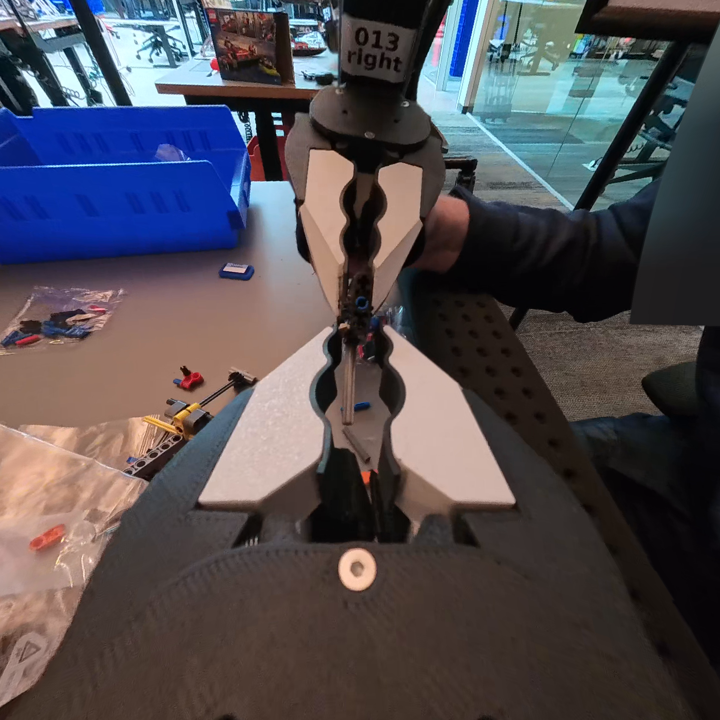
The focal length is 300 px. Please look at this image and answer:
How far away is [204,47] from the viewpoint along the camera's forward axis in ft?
5.135

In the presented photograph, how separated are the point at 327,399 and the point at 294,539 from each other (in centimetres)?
5.6

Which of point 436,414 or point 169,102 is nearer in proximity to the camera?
point 436,414

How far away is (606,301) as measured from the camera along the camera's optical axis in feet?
1.050

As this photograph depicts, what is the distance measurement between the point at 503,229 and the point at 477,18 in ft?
14.670

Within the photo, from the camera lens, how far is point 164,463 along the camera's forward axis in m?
0.200

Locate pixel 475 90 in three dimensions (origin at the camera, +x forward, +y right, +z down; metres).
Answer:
(3.364, 1.284, -3.004)

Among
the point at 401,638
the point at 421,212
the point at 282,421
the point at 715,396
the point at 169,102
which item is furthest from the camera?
the point at 169,102

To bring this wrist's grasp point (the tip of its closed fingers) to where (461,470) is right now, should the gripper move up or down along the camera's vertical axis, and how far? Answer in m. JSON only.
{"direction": "down", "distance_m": 0.041}

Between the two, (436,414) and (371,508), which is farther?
(371,508)

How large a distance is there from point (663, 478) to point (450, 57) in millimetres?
5202

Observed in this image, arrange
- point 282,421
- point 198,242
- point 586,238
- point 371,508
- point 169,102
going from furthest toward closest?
point 169,102 → point 198,242 → point 586,238 → point 371,508 → point 282,421

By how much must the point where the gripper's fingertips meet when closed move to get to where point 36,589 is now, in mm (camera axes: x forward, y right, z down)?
(13, -176, 140)

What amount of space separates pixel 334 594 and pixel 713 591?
1.250 feet

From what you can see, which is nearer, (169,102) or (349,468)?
(349,468)

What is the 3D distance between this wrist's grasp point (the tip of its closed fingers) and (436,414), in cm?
7.7

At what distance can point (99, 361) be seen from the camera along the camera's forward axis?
0.269 m

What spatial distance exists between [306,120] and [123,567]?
0.706 ft

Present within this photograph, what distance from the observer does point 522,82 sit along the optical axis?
332.7 centimetres

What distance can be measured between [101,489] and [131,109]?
1.653ft

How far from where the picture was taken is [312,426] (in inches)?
3.17

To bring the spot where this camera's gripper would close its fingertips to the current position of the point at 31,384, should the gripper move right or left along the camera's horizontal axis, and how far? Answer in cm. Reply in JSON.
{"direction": "left", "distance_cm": 27.4}

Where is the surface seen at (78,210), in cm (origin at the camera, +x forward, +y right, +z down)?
(31.7, -29.5, -15.6)

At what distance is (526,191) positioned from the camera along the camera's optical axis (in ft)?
7.502

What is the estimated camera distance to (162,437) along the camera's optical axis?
0.220 m

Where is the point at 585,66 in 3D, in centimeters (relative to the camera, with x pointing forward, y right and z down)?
(318.2, 237.6, -309.5)

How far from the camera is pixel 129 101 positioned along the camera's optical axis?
1070 mm
